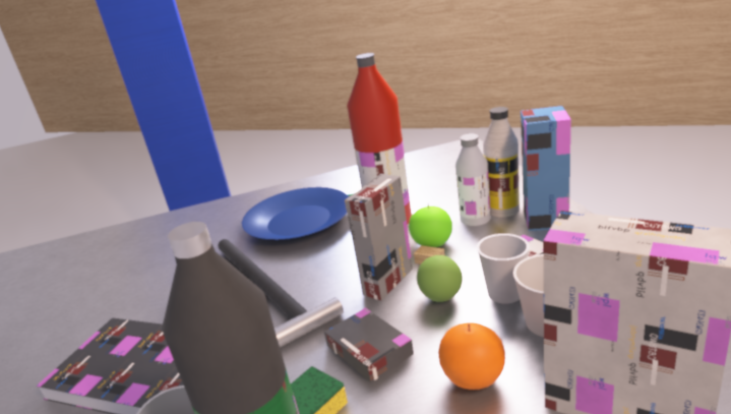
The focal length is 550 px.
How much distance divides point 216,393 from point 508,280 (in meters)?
0.451

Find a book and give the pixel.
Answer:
(115,369)

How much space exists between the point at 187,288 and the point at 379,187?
41.8 centimetres

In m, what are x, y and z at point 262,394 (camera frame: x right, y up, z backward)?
(-0.086, -0.156, -0.456)

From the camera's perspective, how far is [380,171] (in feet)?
3.182

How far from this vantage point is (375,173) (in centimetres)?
97.3

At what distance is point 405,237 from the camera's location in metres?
0.860

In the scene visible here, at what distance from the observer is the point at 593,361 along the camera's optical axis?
549 mm

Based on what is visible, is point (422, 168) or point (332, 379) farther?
point (422, 168)

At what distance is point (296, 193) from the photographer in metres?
1.193

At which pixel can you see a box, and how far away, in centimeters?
(369, 344), 70.6 centimeters

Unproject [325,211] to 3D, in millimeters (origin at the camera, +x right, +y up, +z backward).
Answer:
(-81, -8, -1128)

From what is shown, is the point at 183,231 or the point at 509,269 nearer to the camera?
the point at 183,231

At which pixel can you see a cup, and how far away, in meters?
(501, 269), 0.748 meters

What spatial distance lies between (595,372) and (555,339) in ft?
0.161

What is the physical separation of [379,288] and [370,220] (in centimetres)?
11.3

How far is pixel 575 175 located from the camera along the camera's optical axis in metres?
2.540

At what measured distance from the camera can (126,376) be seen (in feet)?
2.360

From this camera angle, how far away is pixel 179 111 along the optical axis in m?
1.904
